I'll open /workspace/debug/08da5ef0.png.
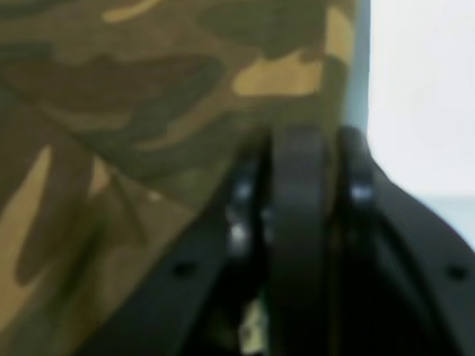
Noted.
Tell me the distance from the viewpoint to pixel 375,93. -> around 14.9 centimetres
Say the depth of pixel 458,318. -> around 6.9 centimetres
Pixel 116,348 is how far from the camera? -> around 7.1 centimetres
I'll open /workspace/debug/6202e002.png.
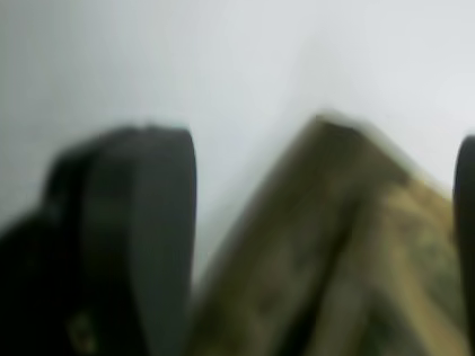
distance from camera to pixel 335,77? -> around 21.2 centimetres
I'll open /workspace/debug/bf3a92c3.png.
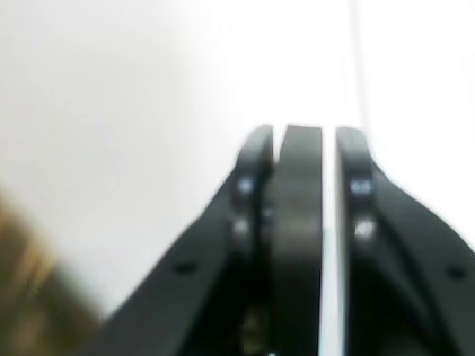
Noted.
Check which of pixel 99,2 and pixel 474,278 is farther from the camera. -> pixel 99,2
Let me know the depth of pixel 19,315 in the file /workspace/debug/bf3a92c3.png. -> around 21.9 centimetres
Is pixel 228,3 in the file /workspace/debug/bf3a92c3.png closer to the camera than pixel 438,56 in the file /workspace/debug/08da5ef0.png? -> no
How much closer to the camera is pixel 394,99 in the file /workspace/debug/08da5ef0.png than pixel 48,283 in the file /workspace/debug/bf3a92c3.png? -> 7.0 centimetres
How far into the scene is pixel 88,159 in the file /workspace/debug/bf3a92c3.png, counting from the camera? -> around 21.9 centimetres
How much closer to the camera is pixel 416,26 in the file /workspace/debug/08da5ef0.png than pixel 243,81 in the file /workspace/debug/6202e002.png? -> 6.9 centimetres
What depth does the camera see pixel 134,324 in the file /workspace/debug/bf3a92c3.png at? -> around 7.6 centimetres
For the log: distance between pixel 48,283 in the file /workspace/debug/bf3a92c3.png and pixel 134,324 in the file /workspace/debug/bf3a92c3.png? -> around 15.3 centimetres
